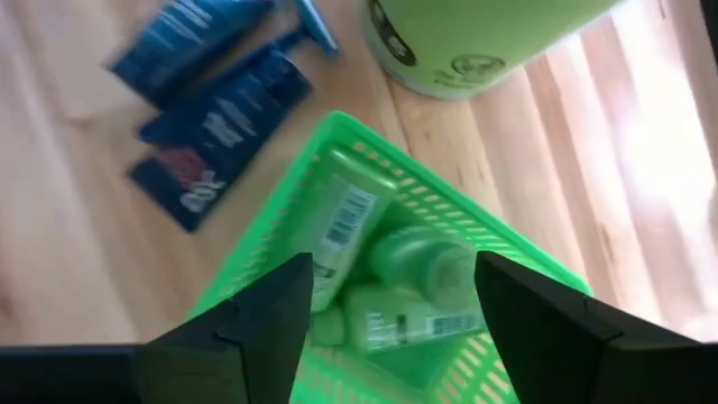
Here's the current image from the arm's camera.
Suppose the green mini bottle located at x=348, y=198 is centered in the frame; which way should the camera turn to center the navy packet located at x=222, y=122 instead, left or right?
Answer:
Left
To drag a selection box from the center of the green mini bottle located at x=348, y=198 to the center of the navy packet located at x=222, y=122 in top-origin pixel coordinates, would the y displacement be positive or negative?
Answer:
Negative
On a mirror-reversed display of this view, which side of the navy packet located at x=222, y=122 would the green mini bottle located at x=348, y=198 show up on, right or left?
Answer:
Left
